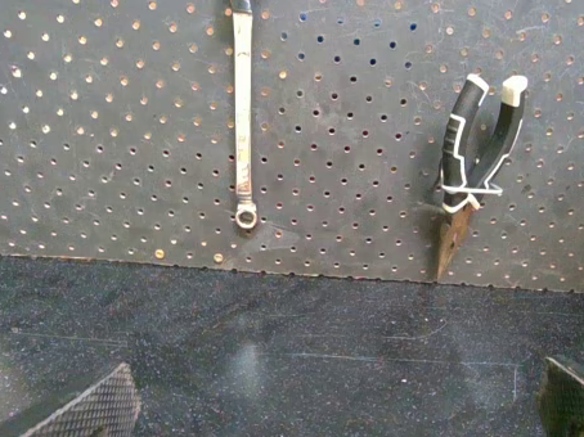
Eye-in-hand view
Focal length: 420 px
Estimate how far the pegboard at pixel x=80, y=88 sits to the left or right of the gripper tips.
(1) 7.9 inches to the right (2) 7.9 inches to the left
2
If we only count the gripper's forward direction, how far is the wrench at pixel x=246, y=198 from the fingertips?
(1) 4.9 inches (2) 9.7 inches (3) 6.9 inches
2
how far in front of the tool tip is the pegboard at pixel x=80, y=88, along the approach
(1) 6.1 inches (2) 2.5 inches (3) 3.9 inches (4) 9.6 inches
4
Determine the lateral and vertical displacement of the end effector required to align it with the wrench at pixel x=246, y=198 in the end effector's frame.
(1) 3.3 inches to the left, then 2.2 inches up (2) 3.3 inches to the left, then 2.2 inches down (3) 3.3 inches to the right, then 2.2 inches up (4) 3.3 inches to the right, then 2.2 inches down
2
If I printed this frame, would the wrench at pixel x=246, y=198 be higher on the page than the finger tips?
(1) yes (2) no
1
